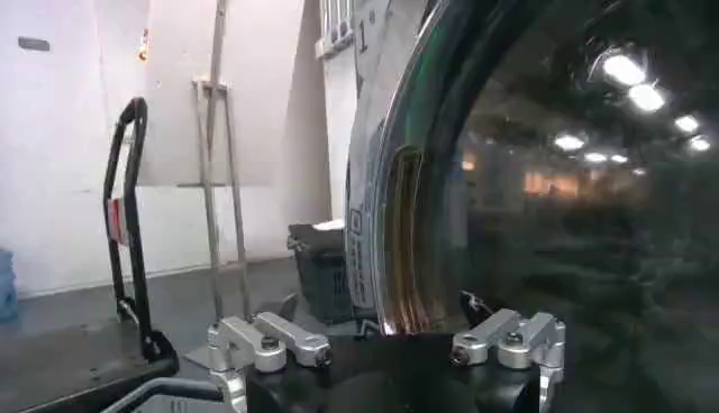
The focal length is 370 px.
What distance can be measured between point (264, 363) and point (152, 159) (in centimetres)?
125.5

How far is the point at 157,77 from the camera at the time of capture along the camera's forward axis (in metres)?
1.146

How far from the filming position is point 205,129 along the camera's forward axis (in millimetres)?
1267

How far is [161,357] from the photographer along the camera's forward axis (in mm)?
994

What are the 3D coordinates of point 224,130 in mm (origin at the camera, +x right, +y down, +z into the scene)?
(-496, -294, 1315)

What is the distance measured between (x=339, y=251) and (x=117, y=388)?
1018mm

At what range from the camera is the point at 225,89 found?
129.2 cm

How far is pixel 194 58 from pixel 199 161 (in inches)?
13.06

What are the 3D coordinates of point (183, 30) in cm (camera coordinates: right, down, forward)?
(-57.0, -57.8, 116.5)

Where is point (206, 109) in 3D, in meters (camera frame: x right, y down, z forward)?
(-0.537, -0.355, 1.258)

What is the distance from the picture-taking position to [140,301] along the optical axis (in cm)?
94.4

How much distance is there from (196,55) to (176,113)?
20.1 centimetres

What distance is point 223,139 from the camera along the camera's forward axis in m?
1.317

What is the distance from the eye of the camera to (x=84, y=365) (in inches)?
38.96

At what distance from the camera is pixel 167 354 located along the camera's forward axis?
1.004 meters

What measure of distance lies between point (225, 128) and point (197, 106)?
0.118m

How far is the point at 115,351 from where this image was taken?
106.4 cm
